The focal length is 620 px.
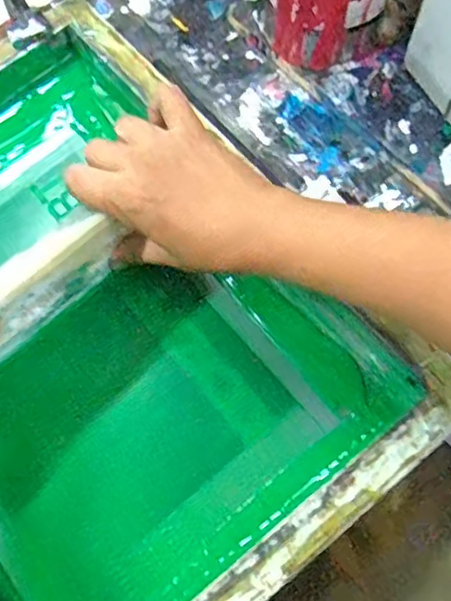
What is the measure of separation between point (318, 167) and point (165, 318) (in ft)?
0.634

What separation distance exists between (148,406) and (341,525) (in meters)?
0.172

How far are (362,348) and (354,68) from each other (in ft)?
0.873

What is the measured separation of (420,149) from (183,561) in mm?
388

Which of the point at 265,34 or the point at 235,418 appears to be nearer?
the point at 235,418

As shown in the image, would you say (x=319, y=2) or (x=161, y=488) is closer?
(x=161, y=488)

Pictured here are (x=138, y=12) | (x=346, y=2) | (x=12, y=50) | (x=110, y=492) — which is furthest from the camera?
(x=138, y=12)

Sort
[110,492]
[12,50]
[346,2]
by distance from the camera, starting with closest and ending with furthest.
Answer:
[110,492] < [346,2] < [12,50]

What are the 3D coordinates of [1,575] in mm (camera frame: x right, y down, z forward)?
(-161, 198, 429)

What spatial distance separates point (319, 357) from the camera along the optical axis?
0.486m

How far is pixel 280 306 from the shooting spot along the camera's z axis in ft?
1.650

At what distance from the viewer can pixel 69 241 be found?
418 mm

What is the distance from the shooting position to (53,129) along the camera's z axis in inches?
22.65

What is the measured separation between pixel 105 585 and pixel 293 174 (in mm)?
368

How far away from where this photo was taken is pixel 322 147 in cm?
56.0

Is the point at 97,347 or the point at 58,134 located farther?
the point at 58,134

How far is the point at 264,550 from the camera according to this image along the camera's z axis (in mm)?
398

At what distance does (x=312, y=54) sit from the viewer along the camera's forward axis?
56.0 cm

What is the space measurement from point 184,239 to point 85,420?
0.577 feet

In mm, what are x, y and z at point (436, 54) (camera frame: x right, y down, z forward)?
(174, -201, 525)

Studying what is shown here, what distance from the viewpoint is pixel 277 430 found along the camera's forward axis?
46.7cm

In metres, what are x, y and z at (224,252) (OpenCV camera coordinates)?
(-0.001, -0.030, 0.402)

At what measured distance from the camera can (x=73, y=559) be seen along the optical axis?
43.7cm
